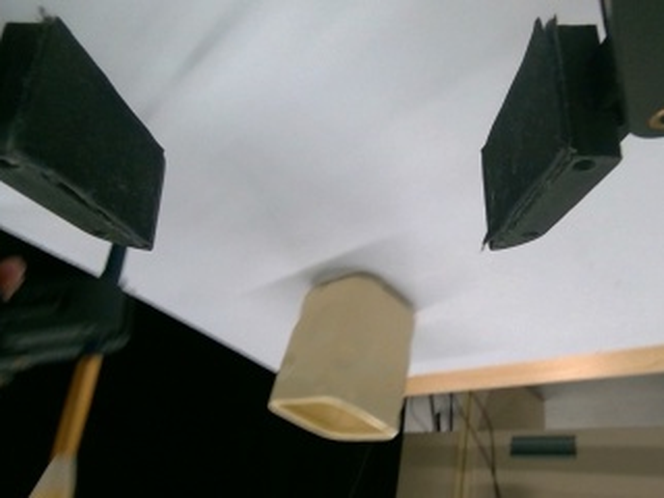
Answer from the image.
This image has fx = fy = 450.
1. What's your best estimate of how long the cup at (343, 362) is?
approx. 14.2 cm
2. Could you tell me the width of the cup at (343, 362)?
approx. 9.5 cm
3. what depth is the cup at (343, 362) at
approx. 31.8 cm
